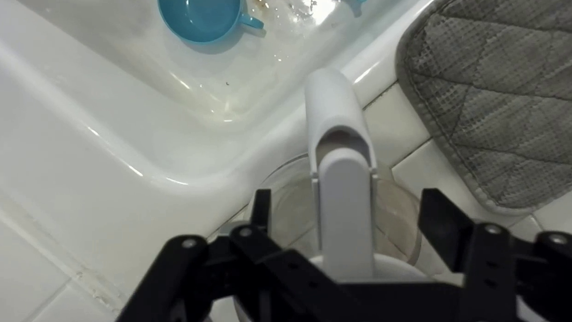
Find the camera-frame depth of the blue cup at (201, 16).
42.5 centimetres
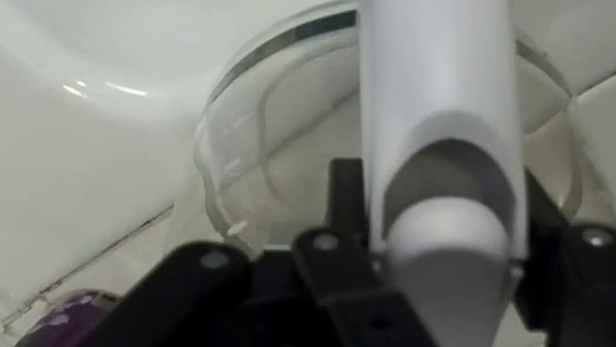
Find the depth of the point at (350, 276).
11.8 centimetres
